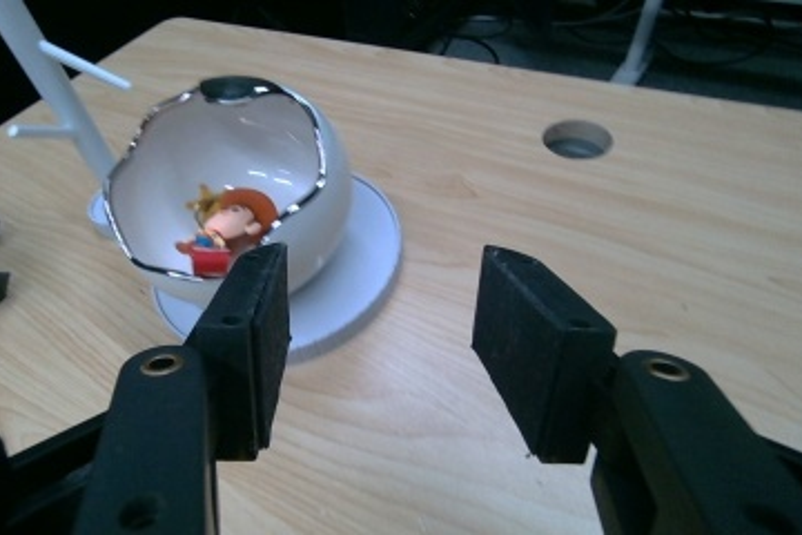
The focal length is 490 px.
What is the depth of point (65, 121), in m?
0.318
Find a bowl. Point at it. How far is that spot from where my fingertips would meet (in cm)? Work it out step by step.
Where the fingertips would meet: at (382, 295), depth ≈ 11.2 cm
Bowl: at (235, 139), depth ≈ 31.9 cm
Ahead = object depth - fingertip depth = 31.9 - 11.2 = 20.7 cm
Right of the fingertips ≈ -8.1 cm
Down from the fingertips ≈ -9.1 cm
Distance = √(ahead² + right² + down²) = √(20.7² + (-8.1)² + (-9.1)²) = 24.0 cm
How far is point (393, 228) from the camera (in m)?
0.317
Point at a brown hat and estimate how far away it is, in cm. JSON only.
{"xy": [248, 197], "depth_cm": 30.0}
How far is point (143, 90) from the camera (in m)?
0.524
